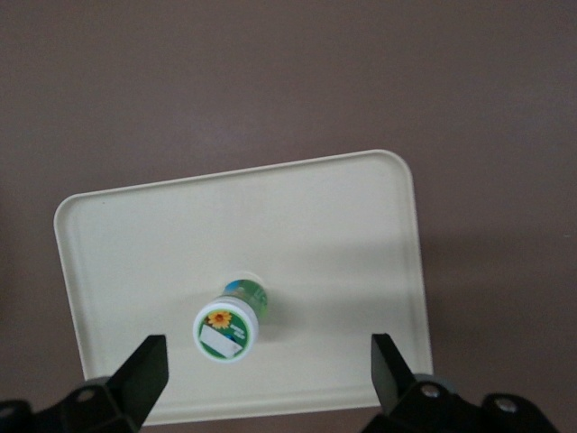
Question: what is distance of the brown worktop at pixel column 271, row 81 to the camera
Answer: ~0.358 metres

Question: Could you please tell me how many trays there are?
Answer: There is one tray.

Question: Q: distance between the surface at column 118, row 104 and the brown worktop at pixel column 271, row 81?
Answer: ~0.167 metres

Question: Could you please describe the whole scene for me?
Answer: A pale rectangular tray with rounded corners lies at a slight angle on a plain brown surface. On it is a small container with a green label and a white-rimmed lid that shows a yellow flower. The black fingers of a gripper reach in from the bottom corners of the view.

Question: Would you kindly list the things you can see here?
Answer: I can see a tray, a small container with a white lid, a brown surface and two black gripper fingers.

